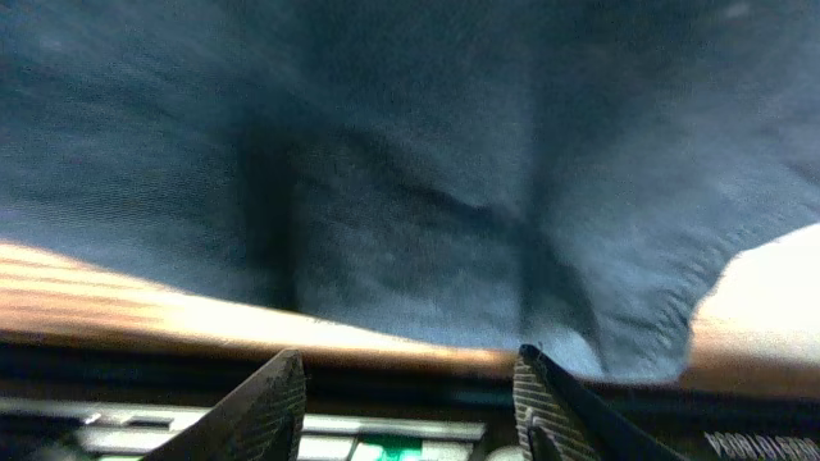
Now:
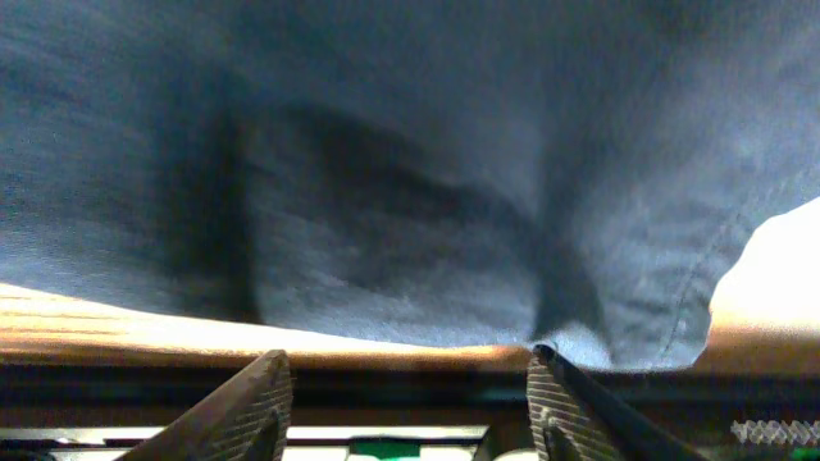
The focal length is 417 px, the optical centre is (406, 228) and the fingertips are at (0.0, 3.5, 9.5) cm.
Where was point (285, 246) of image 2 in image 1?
[331, 249]
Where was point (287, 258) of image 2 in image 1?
[332, 259]
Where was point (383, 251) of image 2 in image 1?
[414, 259]
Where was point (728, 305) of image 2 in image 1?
[710, 329]
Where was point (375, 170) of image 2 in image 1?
[411, 188]
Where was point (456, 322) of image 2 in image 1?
[471, 324]
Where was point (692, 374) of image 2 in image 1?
[675, 389]
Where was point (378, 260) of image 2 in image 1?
[409, 266]
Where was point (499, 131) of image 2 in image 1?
[515, 161]
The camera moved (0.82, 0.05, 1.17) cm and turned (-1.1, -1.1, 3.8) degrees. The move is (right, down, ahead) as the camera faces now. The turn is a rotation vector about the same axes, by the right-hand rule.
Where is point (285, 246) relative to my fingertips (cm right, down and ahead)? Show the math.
Same point in image 1: (331, 249)
Lens distortion: small
Corrected for the turn = (331, 249) rotated by (1.1, 1.1, -3.8) degrees = (341, 246)
Shift in x = 341 - 285 = 56 px
Pixels from centre = 341 - 406 = -65 px
Depth = (focal length · move right - pixels from centre · move ahead) / shift = (417 · 0.82 - (-65) · 1.17) / 56 = (341.94 - (-76.05)) / 56 = 417.99 / 56 = 7.5 cm
Right of the camera = (x - centre x) · depth / focal length = (285 - 406) · 7.5 / 417 = -2.2 cm
Down from the camera = (y - centre y) · depth / focal length = (246 - 228) · 7.5 / 417 = 0.3 cm
From the fingertips = (right, down, depth) - fingertips = (-2.2, 0.3, 7.5) - (0.0, 3.5, 9.5) = (-2.2, -3.2, -2.0) cm
Between the fingers? no
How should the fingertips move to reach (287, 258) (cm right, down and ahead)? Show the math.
Same point in image 1: (332, 259)
Lens distortion: small
Corrected for the turn = (332, 259) rotated by (1.1, 1.1, -3.8) degrees = (342, 255)
Shift in x = 342 - 287 = 55 px
Pixels from centre = 342 - 406 = -64 px
Depth = (focal length · move right - pixels from centre · move ahead) / shift = (417 · 0.82 - (-64) · 1.17) / 55 = (341.94 - (-74.88)) / 55 = 416.82 / 55 = 7.6 cm
Right of the camera = (x - centre x) · depth / focal length = (287 - 406) · 7.6 / 417 = -2.2 cm
Down from the camera = (y - centre y) · depth / focal length = (258 - 228) · 7.6 / 417 = 0.5 cm
From the fingertips = (right, down, depth) - fingertips = (-2.2, 0.5, 7.6) - (0.0, 3.5, 9.5) = (-2.2, -3.0, -1.9) cm
Between the fingers? no
